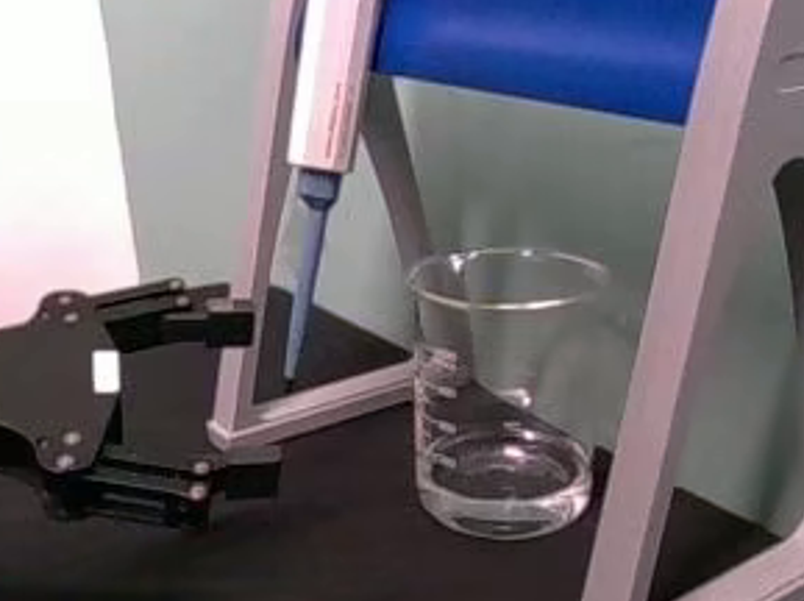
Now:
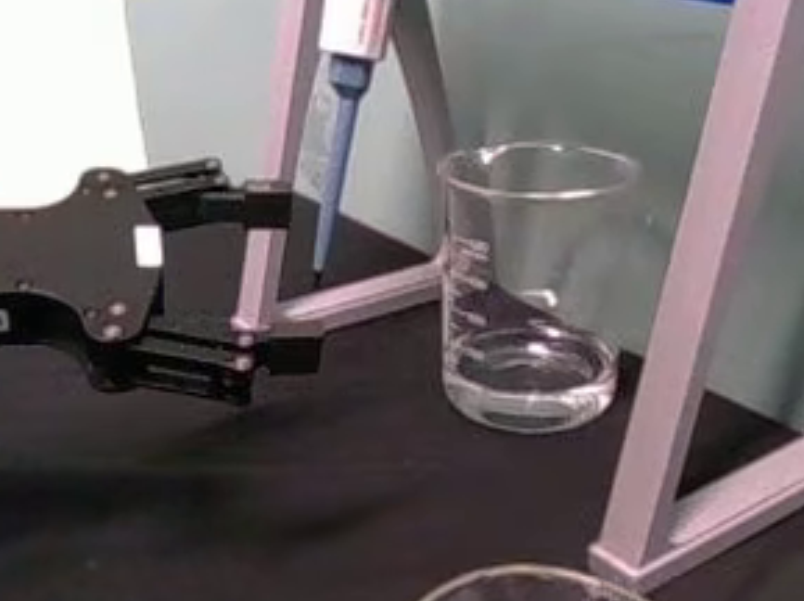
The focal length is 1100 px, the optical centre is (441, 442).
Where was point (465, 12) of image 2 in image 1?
[439, 116]
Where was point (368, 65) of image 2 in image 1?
[336, 177]
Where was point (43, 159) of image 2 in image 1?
[40, 251]
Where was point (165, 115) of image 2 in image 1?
[152, 200]
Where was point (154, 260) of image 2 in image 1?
[111, 386]
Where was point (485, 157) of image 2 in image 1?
[456, 263]
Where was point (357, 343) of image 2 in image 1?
[330, 447]
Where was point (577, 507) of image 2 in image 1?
out of view
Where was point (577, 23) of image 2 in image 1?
[547, 129]
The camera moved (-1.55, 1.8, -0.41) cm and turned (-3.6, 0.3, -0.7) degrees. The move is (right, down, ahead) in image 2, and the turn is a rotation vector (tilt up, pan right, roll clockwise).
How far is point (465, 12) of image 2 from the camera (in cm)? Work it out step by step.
In image 1: (439, 116)
Lens distortion: small
Without the rotation = (439, 116) rotated by (3.6, -0.3, 0.7) degrees = (438, 39)
Parallax in x = 438 - 465 = -27 px
Pixels from centre = 438 - 441 = -3 px
Depth = (focal length * move right - pixels from centre * move ahead) / parallax = (1100 * (-1.55) - (-3) * (-0.41)) / (-27) = (-1705 - 1.23) / (-27) = -1706.23 / (-27) = 63.2 cm
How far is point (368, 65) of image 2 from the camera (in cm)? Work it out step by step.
In image 1: (336, 177)
Lens distortion: small
Without the rotation = (336, 177) rotated by (3.6, -0.3, 0.7) degrees = (332, 101)
Parallax in x = 332 - 368 = -36 px
Pixels from centre = 332 - 441 = -109 px
Depth = (focal length * move right - pixels from centre * move ahead) / parallax = (1100 * (-1.55) - (-109) * (-0.41)) / (-36) = (-1705 - 44.69) / (-36) = -1749.69 / (-36) = 48.6 cm
